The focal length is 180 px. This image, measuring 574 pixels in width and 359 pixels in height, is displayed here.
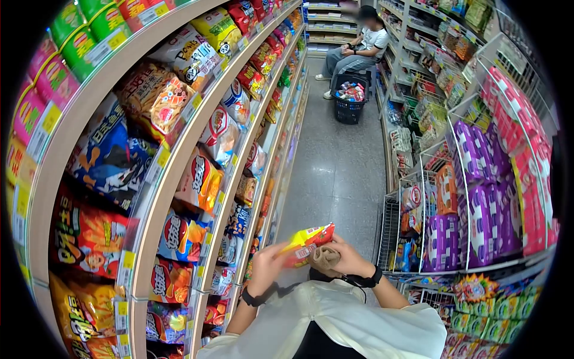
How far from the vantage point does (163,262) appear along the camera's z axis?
0.391 metres

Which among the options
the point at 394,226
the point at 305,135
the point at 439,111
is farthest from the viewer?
the point at 305,135

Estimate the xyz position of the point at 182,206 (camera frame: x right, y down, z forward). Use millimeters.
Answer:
(-355, 102, 558)

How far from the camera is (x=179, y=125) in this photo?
1.150 ft

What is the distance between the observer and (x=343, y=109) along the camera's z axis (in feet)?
5.347

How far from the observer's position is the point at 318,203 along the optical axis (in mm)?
1524

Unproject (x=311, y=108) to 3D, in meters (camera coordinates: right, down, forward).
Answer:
(0.309, -0.806, 2.045)

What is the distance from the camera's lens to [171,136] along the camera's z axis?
1.096ft

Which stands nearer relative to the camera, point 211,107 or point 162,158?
point 162,158

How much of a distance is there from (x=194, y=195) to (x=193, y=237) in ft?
0.397

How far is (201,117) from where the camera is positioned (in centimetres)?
40.3

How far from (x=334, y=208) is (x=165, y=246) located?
1.325 m

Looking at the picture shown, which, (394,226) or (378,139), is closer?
(394,226)

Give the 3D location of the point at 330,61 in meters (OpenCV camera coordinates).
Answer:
(0.549, -1.421, 1.878)

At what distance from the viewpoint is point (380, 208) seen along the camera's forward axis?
4.602ft

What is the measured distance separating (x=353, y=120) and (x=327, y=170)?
632 millimetres

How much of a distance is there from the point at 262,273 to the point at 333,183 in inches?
52.03

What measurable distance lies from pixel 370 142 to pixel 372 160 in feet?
0.659

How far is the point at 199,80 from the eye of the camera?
1.304 feet

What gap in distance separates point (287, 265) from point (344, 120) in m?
1.716

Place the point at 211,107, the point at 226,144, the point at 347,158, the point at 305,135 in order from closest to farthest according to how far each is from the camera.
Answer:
the point at 211,107, the point at 226,144, the point at 347,158, the point at 305,135

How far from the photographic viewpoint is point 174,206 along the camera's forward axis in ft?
1.757

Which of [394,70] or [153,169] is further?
[394,70]
